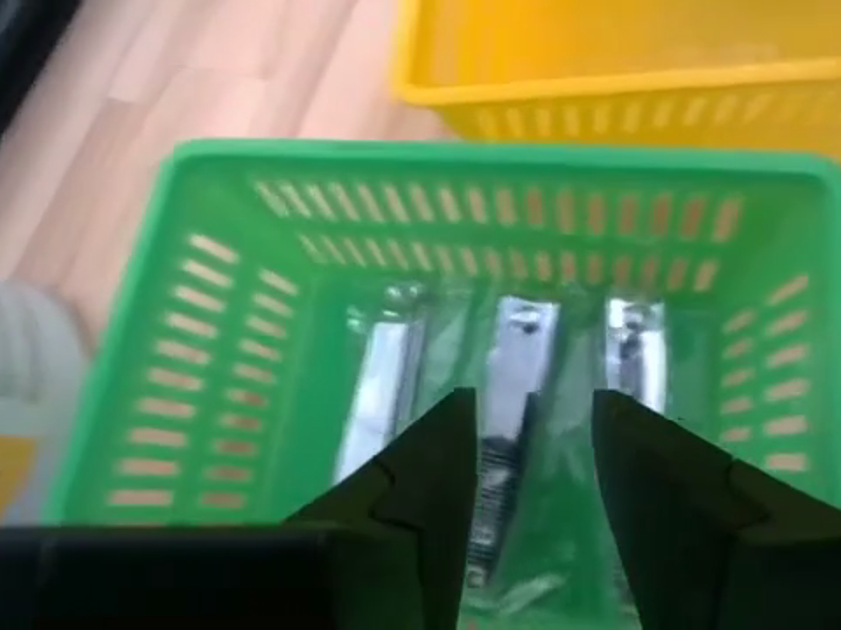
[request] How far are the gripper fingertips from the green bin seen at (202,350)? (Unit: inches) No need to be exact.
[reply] 3
